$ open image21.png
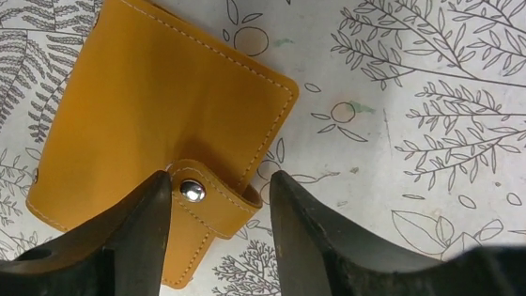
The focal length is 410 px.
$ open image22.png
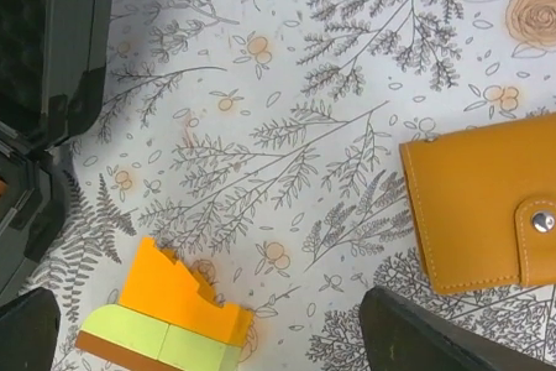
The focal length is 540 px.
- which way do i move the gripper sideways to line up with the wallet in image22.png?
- Right
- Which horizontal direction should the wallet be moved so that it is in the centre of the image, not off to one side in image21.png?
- Right
